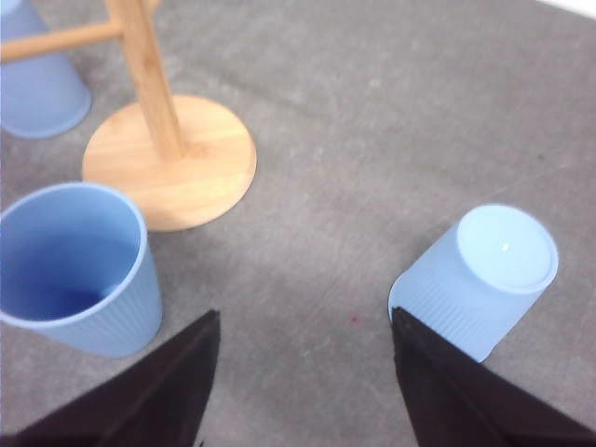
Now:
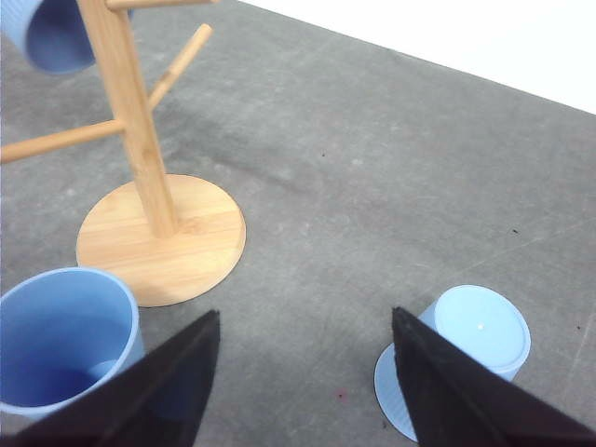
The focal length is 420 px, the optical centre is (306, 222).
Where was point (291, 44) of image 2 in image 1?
out of view
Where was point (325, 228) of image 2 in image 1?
[339, 154]
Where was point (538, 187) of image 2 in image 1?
[568, 111]
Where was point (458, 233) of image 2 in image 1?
[480, 159]
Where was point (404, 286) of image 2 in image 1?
[421, 213]
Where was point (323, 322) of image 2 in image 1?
[337, 249]
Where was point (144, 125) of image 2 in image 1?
[143, 30]
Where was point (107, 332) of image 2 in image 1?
[117, 254]
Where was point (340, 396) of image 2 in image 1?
[353, 319]
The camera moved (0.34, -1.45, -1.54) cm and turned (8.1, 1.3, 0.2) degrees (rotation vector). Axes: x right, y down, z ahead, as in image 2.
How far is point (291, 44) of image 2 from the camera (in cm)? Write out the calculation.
Same point in image 1: out of view, so can't triangulate
Depth ≈ 66.8 cm
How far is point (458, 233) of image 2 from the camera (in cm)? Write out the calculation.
Same point in image 1: (480, 159)
Lens distortion: small
With the camera's turn undone = (480, 159) rotated by (-8.1, -1.3, -0.2) degrees = (467, 219)
Parallax in y = 219 - 233 = -14 px
Pixels from centre = 219 - 222 = -3 px
Depth = (focal length · move down - pixels from centre · move ahead) / parallax = (420 · (-1.45) - (-3) · (-1.54)) / (-14) = (-609 - 4.62) / (-14) = -613.62 / (-14) = 43.8 cm
